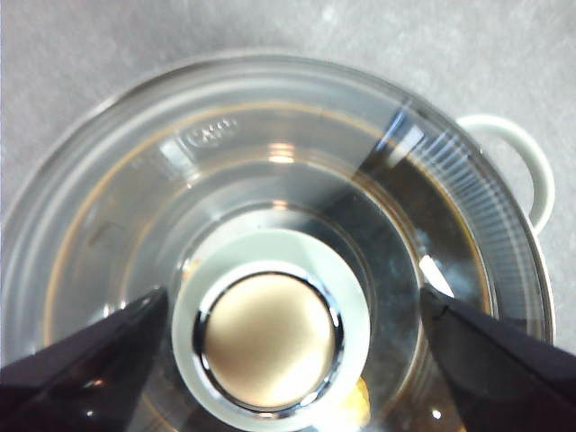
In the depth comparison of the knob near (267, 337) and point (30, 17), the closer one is the knob near (267, 337).
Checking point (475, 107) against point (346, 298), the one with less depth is point (346, 298).
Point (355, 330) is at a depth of 0.14 m.
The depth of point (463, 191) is 0.20 m.
